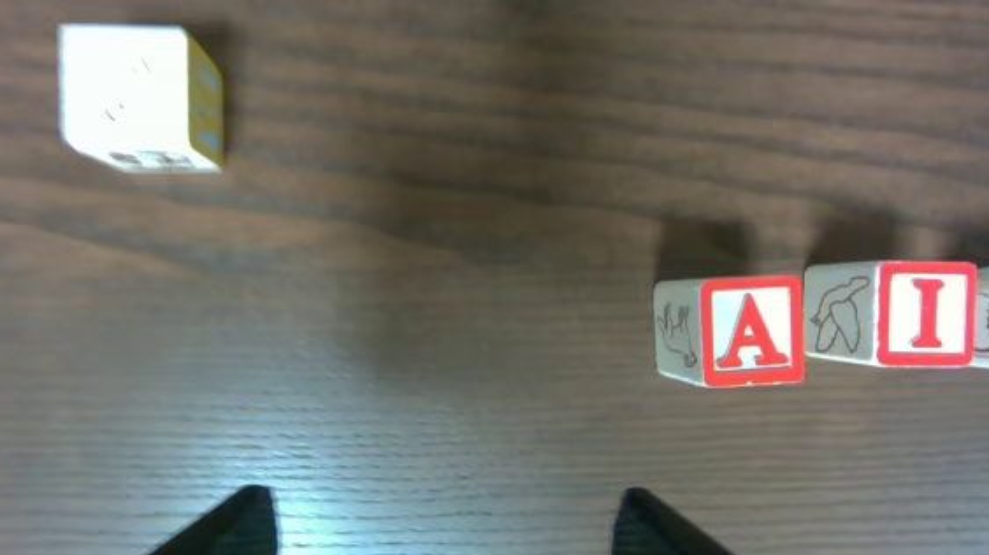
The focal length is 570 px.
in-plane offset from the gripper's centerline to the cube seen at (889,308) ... 5.0 inches right and 0.2 inches up.
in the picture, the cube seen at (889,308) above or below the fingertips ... Above.
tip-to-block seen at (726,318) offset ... 3.1 inches right, 0.1 inches up and 2.7 inches forward.
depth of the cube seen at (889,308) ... 6.2 inches.
